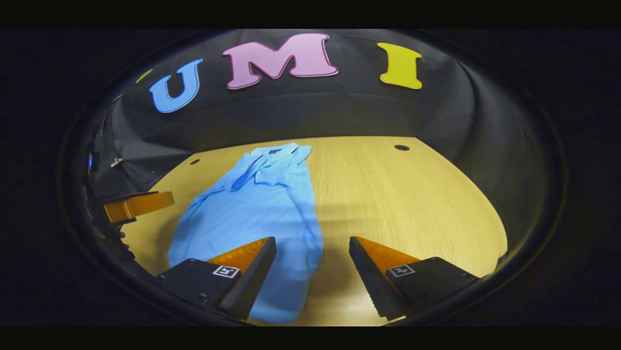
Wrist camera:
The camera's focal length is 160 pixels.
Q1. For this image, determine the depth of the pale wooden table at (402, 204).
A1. approximately 0.266 meters

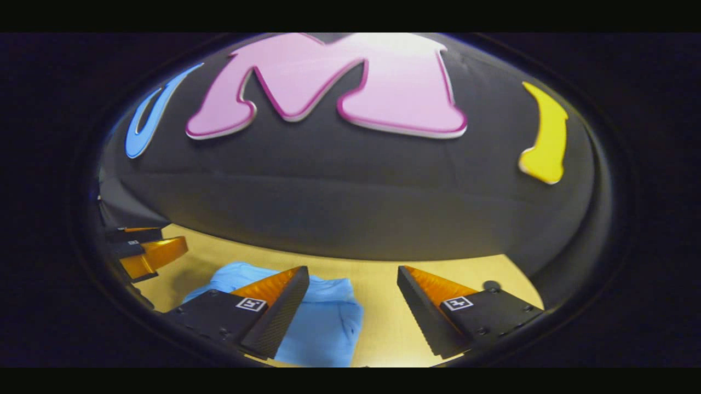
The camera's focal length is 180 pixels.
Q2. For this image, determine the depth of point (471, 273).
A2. approximately 0.331 meters

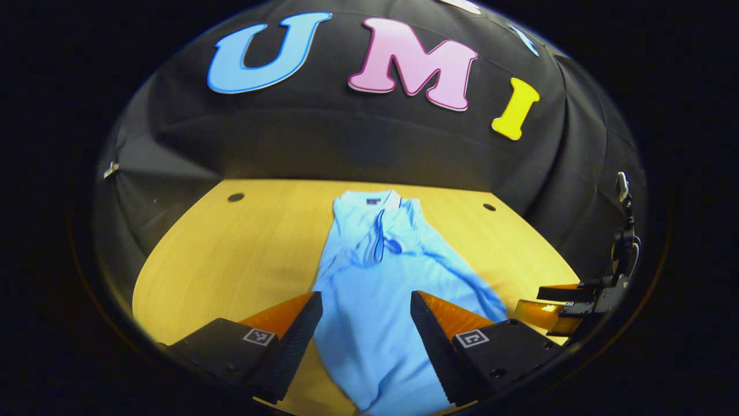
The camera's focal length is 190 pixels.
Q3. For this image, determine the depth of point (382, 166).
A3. approximately 0.548 meters

